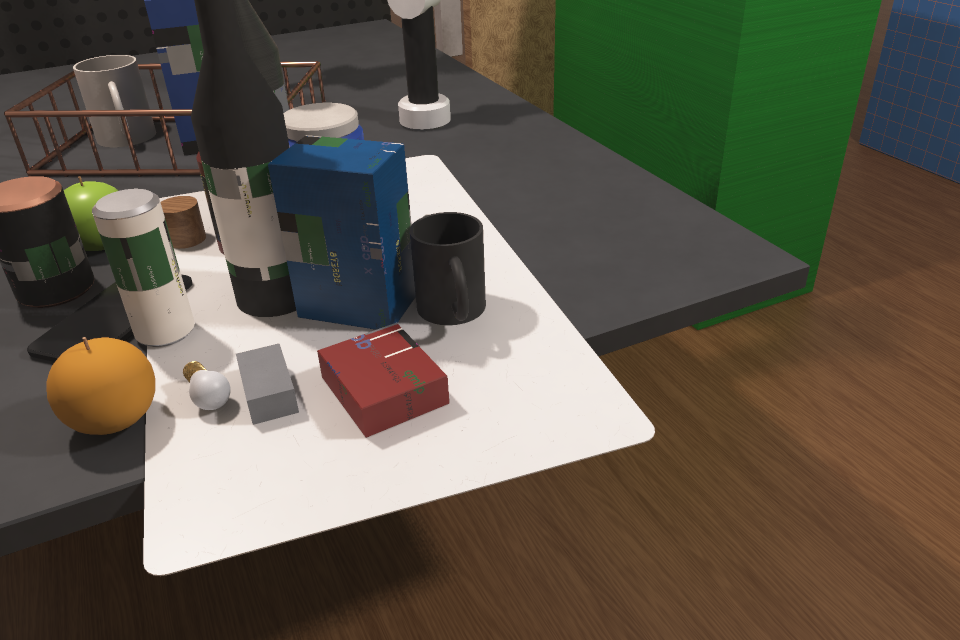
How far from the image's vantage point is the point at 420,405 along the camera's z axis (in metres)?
0.61

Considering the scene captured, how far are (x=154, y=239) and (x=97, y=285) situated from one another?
0.638 feet

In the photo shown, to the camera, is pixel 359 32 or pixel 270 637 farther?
pixel 359 32

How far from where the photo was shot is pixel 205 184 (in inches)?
31.61

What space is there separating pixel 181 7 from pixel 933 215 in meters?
2.01

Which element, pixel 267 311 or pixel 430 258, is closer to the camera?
pixel 430 258

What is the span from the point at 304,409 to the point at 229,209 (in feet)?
0.63

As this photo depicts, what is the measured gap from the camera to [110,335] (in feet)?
2.33

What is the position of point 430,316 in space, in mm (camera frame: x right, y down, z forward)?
(-45, -3, 721)

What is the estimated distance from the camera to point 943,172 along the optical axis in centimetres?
235.9

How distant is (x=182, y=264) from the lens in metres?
0.83

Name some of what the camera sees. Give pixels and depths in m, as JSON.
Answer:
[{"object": "block", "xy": [267, 383], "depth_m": 0.618}, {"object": "can", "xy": [144, 266], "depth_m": 0.659}]

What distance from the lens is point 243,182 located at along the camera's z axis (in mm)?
665

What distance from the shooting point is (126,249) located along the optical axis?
25.46 inches

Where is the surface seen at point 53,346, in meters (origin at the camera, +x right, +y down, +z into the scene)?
(-0.379, 0.024, 0.699)

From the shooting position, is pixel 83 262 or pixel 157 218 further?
pixel 83 262

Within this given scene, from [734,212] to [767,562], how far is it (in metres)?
0.71

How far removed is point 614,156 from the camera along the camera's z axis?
103.8 cm
